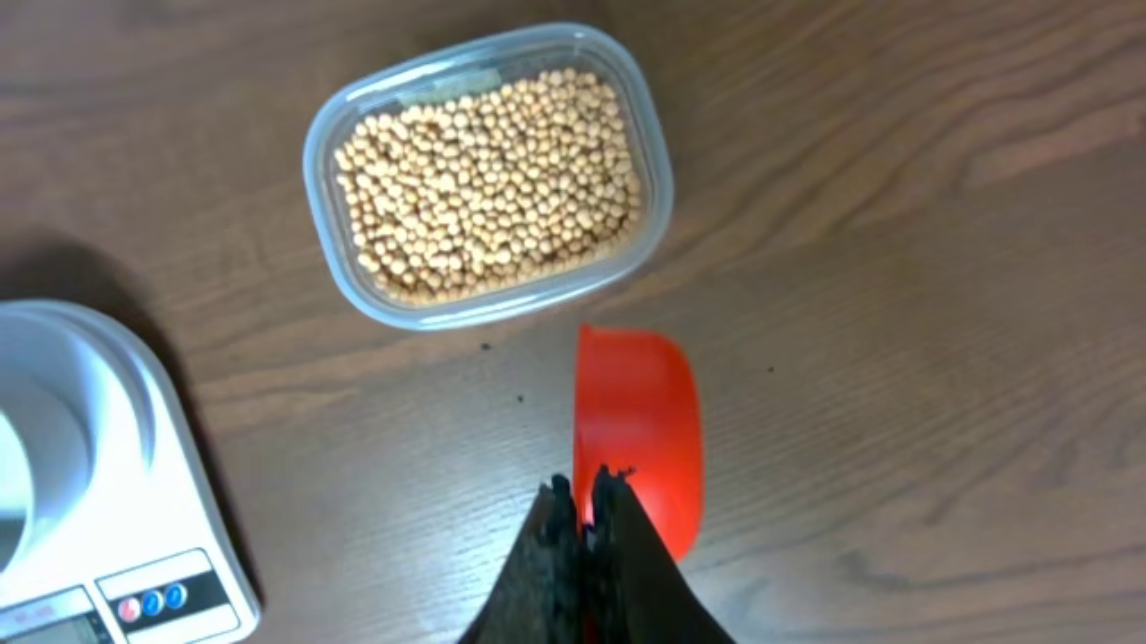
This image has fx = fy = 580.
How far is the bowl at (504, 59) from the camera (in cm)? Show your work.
True span ≈ 15.9 cm
Edge pixels: (317, 231), (660, 128)
Span in the image = √((660 - 317)² + (231 - 128)²) = 358 px
Depth = focal length × true span / span in the image = 580 × 15.9 / 358 = 25.8 cm
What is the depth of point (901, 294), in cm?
32.7
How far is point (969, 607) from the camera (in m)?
0.34
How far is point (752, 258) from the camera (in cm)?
32.7
